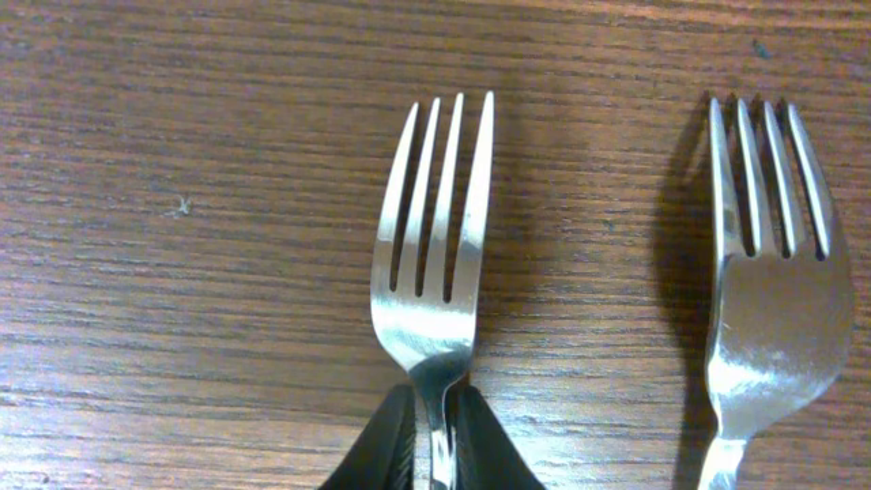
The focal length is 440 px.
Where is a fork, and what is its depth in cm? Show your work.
Position in the image: (781, 305)
Endpoints: (713, 294), (853, 297)
Apparent size = √((853 - 713)² + (297 - 294)²) = 140 px
Physical size ≈ 2.6 cm
Depth = focal length · physical size / apparent size = 440 · 2.6 / 140 = 8.2 cm
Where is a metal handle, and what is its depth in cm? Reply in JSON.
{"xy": [724, 455], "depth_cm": 9.3}
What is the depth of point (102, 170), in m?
0.09
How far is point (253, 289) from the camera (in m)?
0.09
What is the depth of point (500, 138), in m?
0.09
